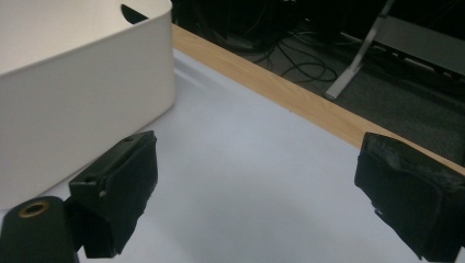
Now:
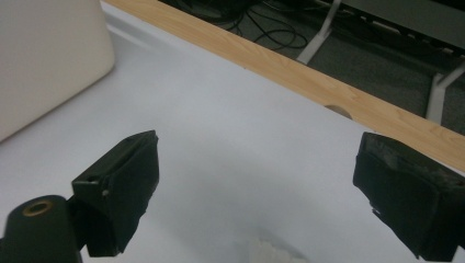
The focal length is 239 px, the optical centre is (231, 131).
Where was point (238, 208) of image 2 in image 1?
[288, 254]
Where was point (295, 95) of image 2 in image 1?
[340, 142]
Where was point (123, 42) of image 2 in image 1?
[180, 81]
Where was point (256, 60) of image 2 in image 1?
[299, 103]
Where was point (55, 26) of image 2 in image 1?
[140, 76]
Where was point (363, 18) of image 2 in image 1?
[395, 54]
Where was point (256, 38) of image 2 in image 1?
[286, 70]
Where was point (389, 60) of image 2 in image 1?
[423, 98]
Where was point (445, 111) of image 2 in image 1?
out of view
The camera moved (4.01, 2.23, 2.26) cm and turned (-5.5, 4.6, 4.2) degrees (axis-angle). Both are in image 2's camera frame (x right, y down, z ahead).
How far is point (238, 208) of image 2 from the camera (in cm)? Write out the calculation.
In image 1: (288, 254)
Lens distortion: small
With the camera's turn undone = (288, 254) rotated by (5.5, -4.6, -4.2) degrees = (274, 221)
Disparity in x = 274 − 238 = 36 px
Pixels from centre = 274 − 231 = 43 px
Depth = (focal length × move right − pixels from centre × move ahead) ÷ disparity = (239 × 4.01 − 43 × 2.26) ÷ 36 = (958.39 − 97.18) ÷ 36 = 861.21 ÷ 36 = 23.9 cm
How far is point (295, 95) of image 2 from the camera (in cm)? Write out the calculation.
In image 1: (340, 142)
Lens distortion: small
With the camera's turn undone = (340, 142) rotated by (5.5, -4.6, -4.2) degrees = (317, 112)
Disparity in x = 317 − 295 = 22 px
Pixels from centre = 317 − 231 = 86 px
Depth = (focal length × move right − pixels from centre × move ahead) ÷ disparity = (239 × 4.01 − 86 × 2.26) ÷ 22 = (958.39 − 194.36) ÷ 22 = 764.03 ÷ 22 = 34.7 cm
